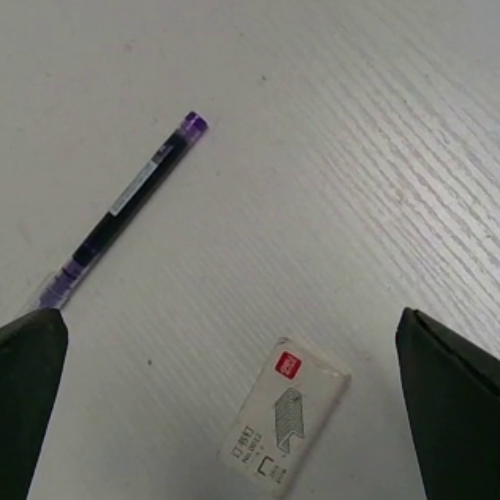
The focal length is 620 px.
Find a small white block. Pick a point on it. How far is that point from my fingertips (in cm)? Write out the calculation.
Where the fingertips would meet: pixel (230, 325), depth ~ 14.9 cm
Small white block: pixel (285, 416), depth ~ 23.8 cm
Forward = object depth - fingertip depth = 23.8 - 14.9 = 8.9 cm
Right of the fingertips ~ 1.7 cm
Down from the fingertips ~ 4.5 cm
Distance = sqrt(forward**2 + right**2 + down**2) = sqrt(8.9**2 + 1.7**2 + 4.5**2) = 10.1 cm
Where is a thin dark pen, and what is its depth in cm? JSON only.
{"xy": [122, 208], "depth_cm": 27.6}
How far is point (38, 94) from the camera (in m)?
0.305
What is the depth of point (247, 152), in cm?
27.3
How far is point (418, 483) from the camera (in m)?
0.237
